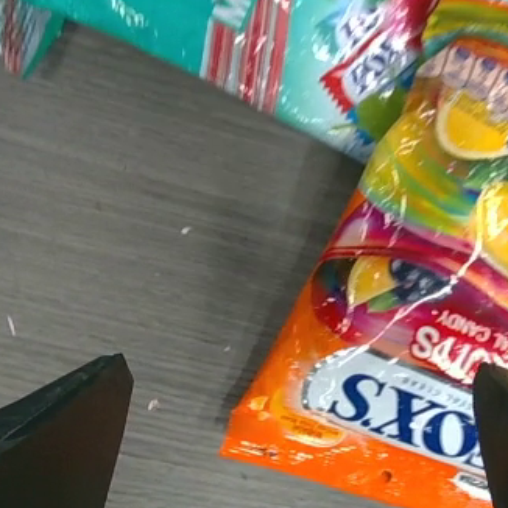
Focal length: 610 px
TCP to the orange-yellow packet seen at (494, 301) along tool axis:
5.1 cm.
the orange-yellow packet seen at (494, 301) left-right offset:
6.6 cm to the right.
